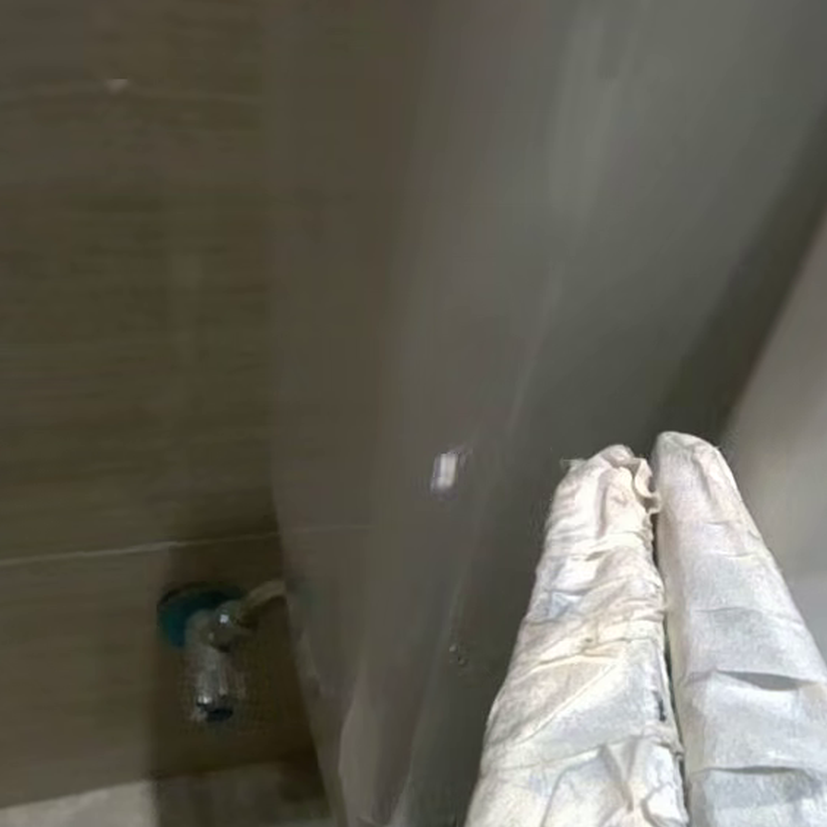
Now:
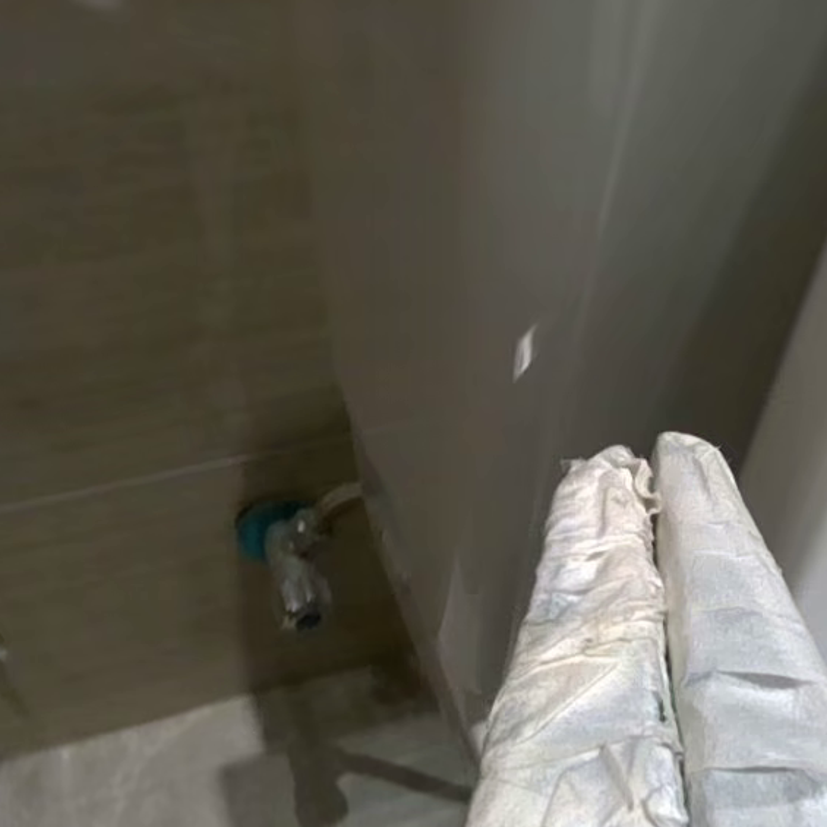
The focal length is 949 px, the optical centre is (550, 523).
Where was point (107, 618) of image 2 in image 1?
[10, 691]
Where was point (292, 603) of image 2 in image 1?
[204, 695]
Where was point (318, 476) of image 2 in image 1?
[248, 570]
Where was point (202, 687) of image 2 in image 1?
[102, 769]
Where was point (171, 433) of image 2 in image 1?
[104, 514]
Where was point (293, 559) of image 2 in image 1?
[211, 650]
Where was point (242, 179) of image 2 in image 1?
[207, 282]
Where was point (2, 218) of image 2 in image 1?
out of view
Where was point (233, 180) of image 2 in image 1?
[198, 283]
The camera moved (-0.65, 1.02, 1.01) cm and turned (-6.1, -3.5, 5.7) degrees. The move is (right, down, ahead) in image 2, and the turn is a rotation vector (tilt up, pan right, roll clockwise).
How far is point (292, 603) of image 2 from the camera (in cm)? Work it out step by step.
Same point in image 1: (204, 695)
Lens distortion: small
Corrected for the turn = (204, 695) rotated by (6.1, 3.5, -5.7) degrees = (286, 619)
Shift in y = 619 - 603 = 16 px
Pixels from centre = 619 - 523 = 96 px
Depth = (focal length · move down - pixels from centre · move ahead) / shift = (949 · 1.02 - 96 · 1.01) / 16 = (967.98 - 96.96) / 16 = 871.02 / 16 = 54.4 cm
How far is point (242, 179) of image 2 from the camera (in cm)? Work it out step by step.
Same point in image 1: (207, 282)
Lens distortion: small
Corrected for the turn = (207, 282) rotated by (6.1, 3.5, -5.7) degrees = (234, 211)
Shift in y = 211 - 179 = 32 px
Pixels from centre = 211 - 523 = -312 px
Depth = (focal length · move down - pixels from centre · move ahead) / shift = (949 · 1.02 - (-312) · 1.01) / 32 = (967.98 - (-315.12)) / 32 = 1283.1 / 32 = 40.1 cm
